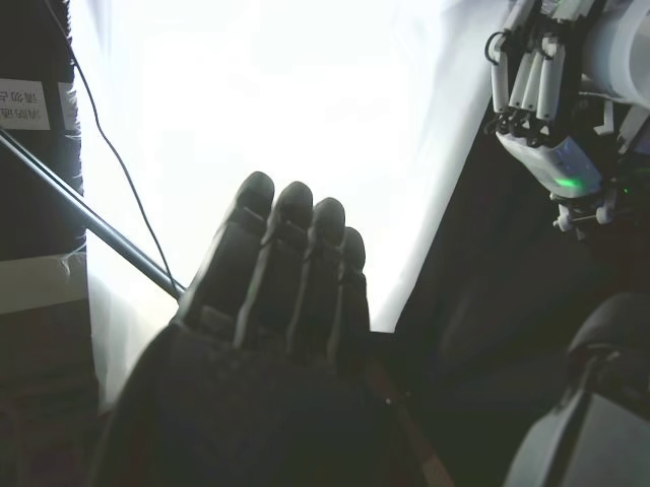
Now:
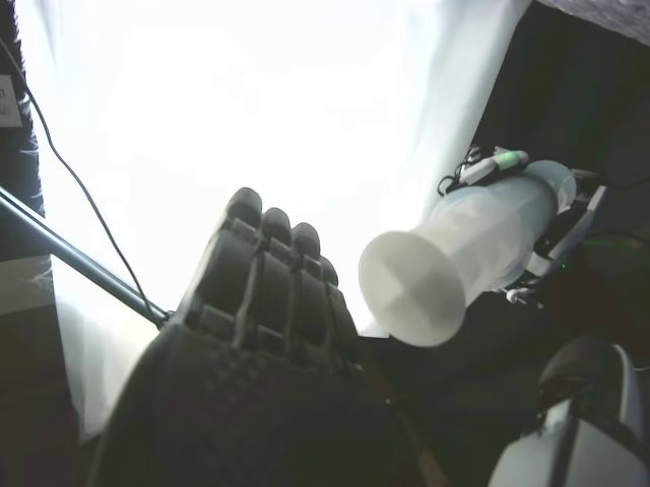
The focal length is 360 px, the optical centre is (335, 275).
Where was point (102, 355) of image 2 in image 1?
[125, 329]
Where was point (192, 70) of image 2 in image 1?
[218, 69]
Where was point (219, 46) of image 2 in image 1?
[243, 48]
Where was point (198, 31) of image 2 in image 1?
[225, 35]
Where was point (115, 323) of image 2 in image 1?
[138, 298]
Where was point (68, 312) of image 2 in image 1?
[98, 287]
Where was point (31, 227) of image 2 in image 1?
[71, 203]
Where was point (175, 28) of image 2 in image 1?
[205, 32]
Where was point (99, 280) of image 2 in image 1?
[129, 252]
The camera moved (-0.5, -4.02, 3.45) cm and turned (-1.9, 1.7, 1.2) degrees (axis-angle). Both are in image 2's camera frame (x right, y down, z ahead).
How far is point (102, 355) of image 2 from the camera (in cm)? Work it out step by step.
In image 1: (125, 329)
Lens distortion: too large to triangulate
Depth by eye: about 46.7 cm
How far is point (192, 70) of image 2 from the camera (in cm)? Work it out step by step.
In image 1: (218, 69)
Lens distortion: too large to triangulate
Depth by eye: about 38.2 cm
